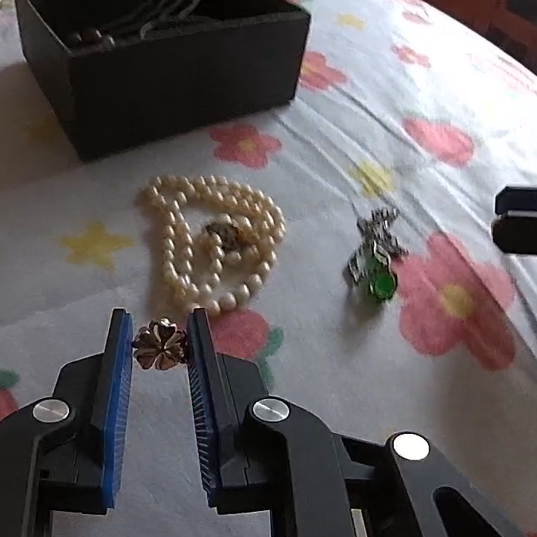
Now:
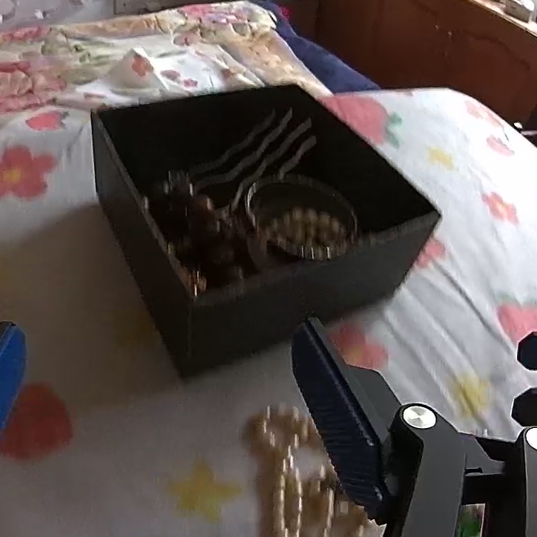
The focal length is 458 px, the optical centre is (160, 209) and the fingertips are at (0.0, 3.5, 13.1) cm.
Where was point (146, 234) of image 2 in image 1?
[48, 41]
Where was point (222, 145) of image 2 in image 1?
[130, 6]
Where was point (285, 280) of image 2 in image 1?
[149, 44]
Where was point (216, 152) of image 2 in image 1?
[124, 12]
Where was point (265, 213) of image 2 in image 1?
[154, 32]
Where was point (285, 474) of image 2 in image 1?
[173, 224]
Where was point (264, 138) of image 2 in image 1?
out of view
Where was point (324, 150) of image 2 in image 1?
out of view
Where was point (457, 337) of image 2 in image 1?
[356, 136]
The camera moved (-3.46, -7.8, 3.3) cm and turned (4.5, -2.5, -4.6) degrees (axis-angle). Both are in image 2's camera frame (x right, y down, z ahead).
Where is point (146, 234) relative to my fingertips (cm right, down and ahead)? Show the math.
In image 1: (48, 41)
Lens distortion: too large to triangulate
Estimated depth ≈ 17.5 cm
Right of the camera = (x - centre x) * depth / focal length = (146 - 160) * 17.5 / 458 = -0.5 cm
Down from the camera = (y - centre y) * depth / focal length = (234 - 209) * 17.5 / 458 = 1.0 cm
Offset = (right, down, depth) - fingertips = (-0.5, 1.0, 17.5) - (0.0, 3.5, 13.1) = (-0.5, -2.5, 4.4) cm
Between the fingers? no
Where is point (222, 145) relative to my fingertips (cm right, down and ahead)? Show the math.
In image 1: (130, 6)
Lens distortion: too large to triangulate
Estimated depth ≈ 26.3 cm
Right of the camera = (x - centre x) * depth / focal length = (222 - 160) * 26.3 / 458 = 3.6 cm
Down from the camera = (y - centre y) * depth / focal length = (145 - 209) * 26.3 / 458 = -3.7 cm
Offset = (right, down, depth) - fingertips = (3.6, -3.7, 26.3) - (0.0, 3.5, 13.1) = (3.6, -7.2, 13.2) cm
Between the fingers? no
